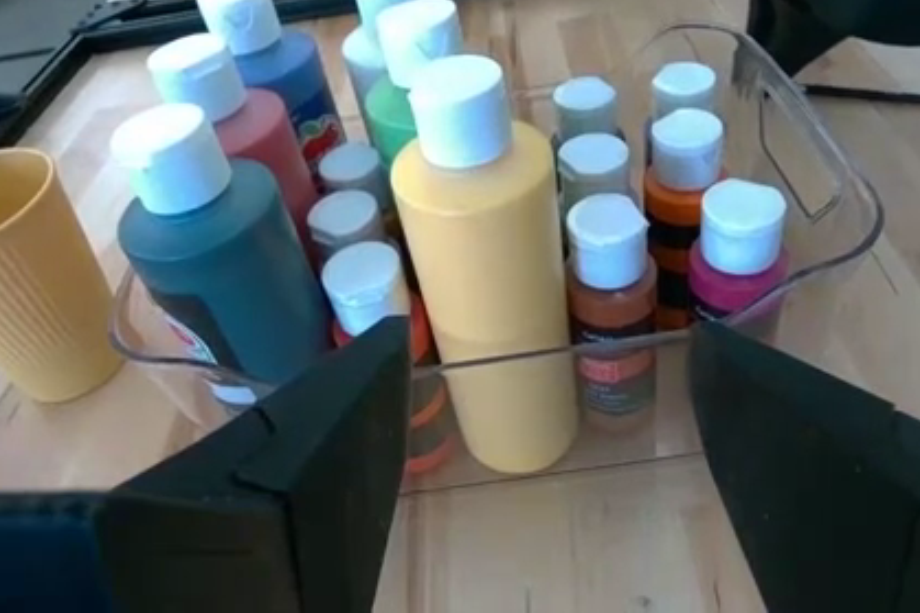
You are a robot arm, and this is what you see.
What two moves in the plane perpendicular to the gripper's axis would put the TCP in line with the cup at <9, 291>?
Move 8.5 inches to the left and 2.9 inches down.
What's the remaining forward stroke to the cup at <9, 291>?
About 6.9 inches, forward only.
